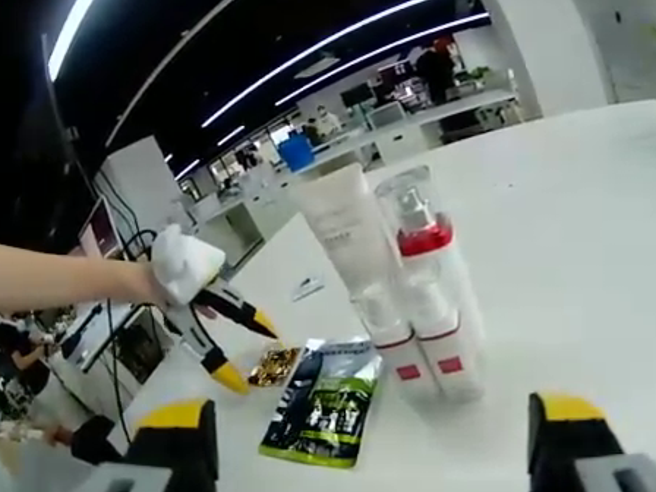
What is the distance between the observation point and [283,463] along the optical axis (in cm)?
22.4

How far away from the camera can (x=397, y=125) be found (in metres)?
2.77

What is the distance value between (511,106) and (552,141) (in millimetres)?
1943

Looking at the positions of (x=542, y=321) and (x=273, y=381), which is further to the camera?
(x=273, y=381)

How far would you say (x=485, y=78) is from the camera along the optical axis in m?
3.06

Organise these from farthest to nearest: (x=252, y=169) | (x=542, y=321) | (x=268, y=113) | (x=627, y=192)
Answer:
1. (x=268, y=113)
2. (x=252, y=169)
3. (x=627, y=192)
4. (x=542, y=321)

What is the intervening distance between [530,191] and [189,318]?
53.6cm

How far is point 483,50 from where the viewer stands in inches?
151.92

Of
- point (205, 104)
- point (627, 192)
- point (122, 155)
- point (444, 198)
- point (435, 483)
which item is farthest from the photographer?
point (205, 104)

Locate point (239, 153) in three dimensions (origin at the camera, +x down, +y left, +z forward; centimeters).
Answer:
(-168.3, 163.6, 526.0)

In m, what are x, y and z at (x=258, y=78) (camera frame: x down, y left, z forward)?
(-2.706, 1.202, 4.378)

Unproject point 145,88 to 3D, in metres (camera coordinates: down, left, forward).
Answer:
(-1.849, 2.203, 2.804)

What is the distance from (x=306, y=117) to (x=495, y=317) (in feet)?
18.52

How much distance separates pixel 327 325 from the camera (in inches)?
15.43

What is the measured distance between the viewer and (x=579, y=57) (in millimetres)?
1495

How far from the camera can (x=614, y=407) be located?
0.11m

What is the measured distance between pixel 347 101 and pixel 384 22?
5.237 feet

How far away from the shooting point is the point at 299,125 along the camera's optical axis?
17.319 ft

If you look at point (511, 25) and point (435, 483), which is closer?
point (435, 483)

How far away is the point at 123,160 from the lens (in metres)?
3.61

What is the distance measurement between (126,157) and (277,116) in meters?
2.78

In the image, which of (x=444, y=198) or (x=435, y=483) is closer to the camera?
(x=435, y=483)

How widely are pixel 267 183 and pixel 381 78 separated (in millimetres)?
2831
